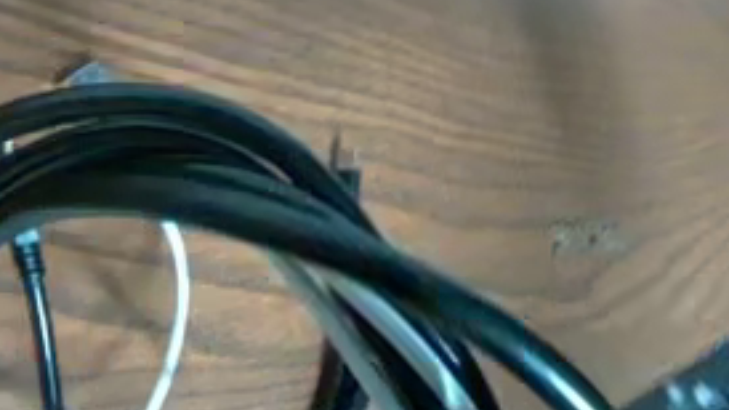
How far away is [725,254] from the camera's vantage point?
615 mm

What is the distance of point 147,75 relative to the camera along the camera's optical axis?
0.776 feet

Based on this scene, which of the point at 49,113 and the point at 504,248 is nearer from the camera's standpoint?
the point at 49,113

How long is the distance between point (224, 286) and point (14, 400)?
73 millimetres

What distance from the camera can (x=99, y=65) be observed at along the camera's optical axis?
8.82 inches

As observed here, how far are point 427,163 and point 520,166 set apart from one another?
0.236ft

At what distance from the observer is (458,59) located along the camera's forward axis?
0.36 m

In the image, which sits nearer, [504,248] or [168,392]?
[168,392]

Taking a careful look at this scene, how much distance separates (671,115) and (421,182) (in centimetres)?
26.4

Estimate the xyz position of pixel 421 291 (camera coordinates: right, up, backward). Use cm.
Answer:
(0.6, -1.0, -10.0)

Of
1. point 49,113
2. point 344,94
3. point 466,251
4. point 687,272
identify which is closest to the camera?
point 49,113

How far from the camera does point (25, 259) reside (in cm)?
20.7

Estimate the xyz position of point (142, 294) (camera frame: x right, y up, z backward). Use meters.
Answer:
(-0.062, -0.025, -0.237)

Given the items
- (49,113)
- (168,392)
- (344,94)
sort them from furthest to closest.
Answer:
(344,94) > (168,392) > (49,113)

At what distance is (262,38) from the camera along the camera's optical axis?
0.27 meters

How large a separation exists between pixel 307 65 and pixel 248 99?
0.03 m

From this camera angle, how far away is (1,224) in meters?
0.11

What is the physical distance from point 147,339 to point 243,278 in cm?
3.9

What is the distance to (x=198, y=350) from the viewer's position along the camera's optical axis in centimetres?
25.3

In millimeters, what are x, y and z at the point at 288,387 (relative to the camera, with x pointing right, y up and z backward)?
(-25, -59, -283)

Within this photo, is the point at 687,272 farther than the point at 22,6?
Yes

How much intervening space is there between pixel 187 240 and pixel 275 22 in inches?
3.06

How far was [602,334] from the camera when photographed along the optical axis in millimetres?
465
